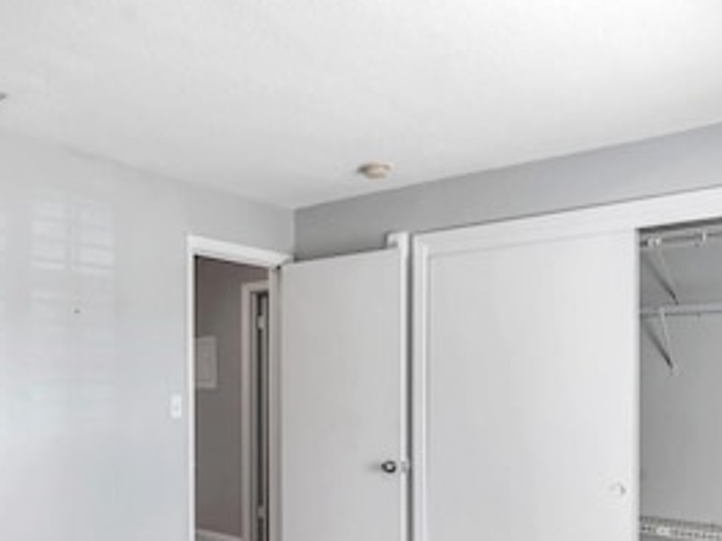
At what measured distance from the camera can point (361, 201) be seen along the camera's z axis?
4.30 meters

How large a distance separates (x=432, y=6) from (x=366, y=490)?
8.38 ft

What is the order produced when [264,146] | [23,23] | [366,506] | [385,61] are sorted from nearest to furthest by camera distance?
[23,23]
[385,61]
[264,146]
[366,506]

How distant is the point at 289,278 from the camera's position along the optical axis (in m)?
4.30

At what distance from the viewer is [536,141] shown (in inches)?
140

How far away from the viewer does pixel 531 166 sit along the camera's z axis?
3.88m

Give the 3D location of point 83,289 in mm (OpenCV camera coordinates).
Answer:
(-1251, 77, 3068)

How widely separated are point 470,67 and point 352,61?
0.41m

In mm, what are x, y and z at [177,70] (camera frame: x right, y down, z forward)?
(-639, -672, 2467)

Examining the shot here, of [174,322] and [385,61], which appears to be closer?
[385,61]

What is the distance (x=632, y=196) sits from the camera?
363 centimetres

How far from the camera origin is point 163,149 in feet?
10.6

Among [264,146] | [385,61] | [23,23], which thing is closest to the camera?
[23,23]

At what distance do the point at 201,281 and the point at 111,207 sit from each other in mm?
2611

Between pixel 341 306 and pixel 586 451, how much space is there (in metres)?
1.41

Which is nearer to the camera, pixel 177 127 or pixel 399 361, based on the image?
pixel 177 127

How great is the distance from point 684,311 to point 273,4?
2799 mm

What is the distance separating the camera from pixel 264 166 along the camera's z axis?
11.8 feet

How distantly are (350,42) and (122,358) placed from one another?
1.73 metres

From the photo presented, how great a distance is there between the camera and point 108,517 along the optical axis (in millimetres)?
3063

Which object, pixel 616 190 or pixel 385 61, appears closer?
pixel 385 61

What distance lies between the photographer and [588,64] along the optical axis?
277cm

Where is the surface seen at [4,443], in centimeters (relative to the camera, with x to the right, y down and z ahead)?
(-145, 69, 262)
